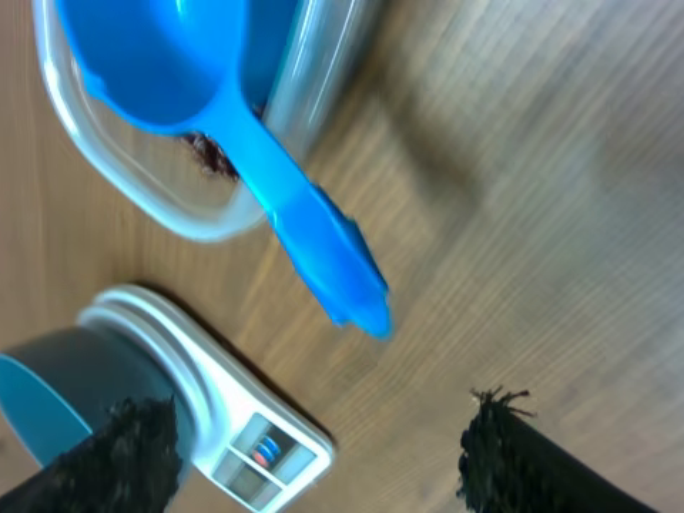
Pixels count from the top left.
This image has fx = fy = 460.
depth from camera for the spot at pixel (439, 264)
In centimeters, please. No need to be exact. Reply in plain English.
I'd say 22 centimetres.
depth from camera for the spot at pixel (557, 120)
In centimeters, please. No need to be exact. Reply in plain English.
I'd say 17 centimetres.
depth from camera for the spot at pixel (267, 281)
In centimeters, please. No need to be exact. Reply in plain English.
I'd say 28 centimetres.
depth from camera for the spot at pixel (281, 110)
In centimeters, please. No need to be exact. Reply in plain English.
I'd say 14 centimetres.
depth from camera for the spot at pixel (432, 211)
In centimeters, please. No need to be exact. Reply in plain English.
I'd say 21 centimetres.
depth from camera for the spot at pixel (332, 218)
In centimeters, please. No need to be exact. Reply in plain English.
I'd say 14 centimetres.
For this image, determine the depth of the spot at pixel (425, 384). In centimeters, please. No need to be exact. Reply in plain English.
That's 25 centimetres.
